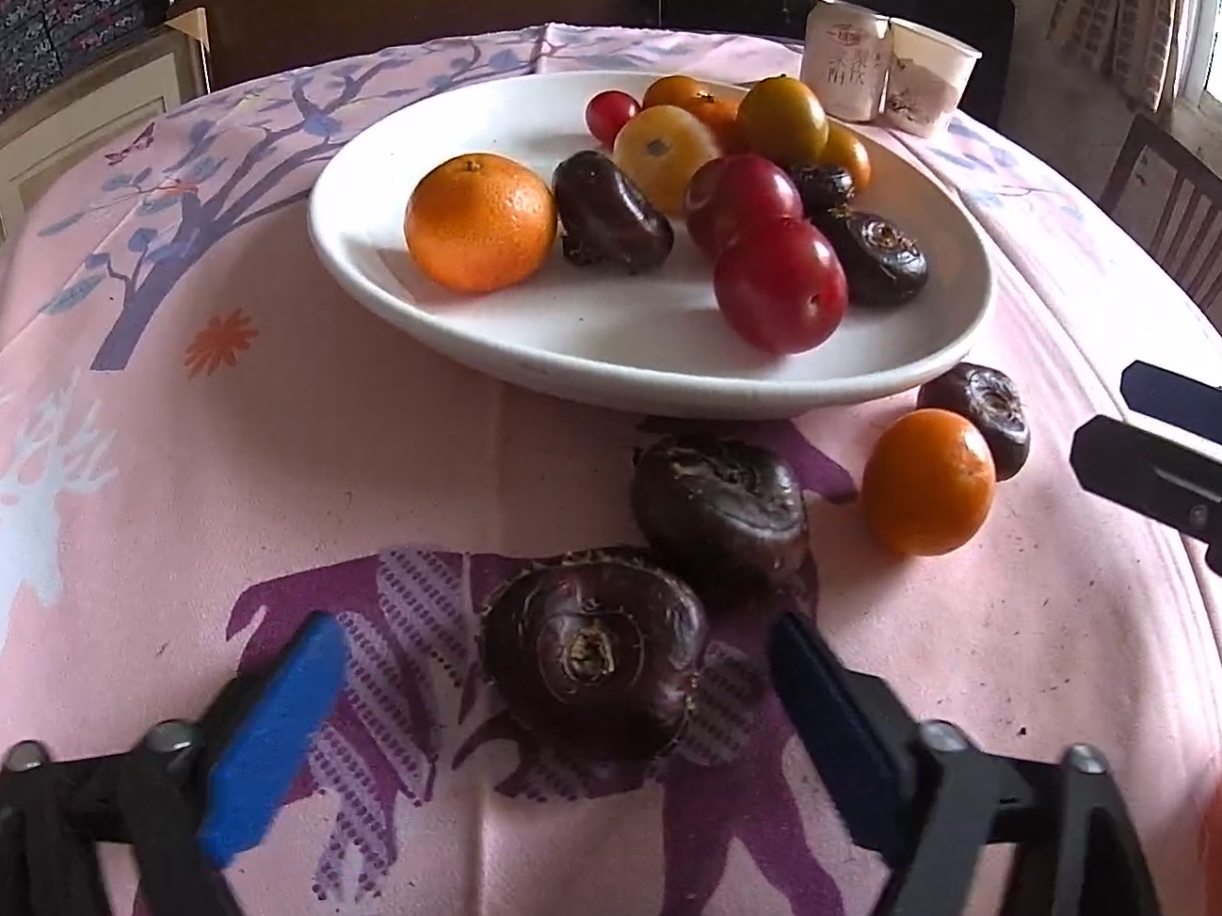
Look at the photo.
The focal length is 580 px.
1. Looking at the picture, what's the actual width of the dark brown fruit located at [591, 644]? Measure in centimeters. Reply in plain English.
The dark brown fruit located at [591, 644] is roughly 4.0 cm across.
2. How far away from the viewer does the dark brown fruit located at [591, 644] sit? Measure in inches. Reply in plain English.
Seen from the camera, the dark brown fruit located at [591, 644] lies at a depth of 3.8 in.
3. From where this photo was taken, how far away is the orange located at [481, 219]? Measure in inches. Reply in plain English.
From the viewpoint of this photo, the orange located at [481, 219] is 5.9 in away.
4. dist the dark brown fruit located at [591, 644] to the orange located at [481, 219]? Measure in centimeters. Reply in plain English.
The vector from the dark brown fruit located at [591, 644] to the orange located at [481, 219] has a length of 11.6 cm.
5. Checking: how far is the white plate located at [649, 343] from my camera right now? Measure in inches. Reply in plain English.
The white plate located at [649, 343] sits 6.4 in from the camera.
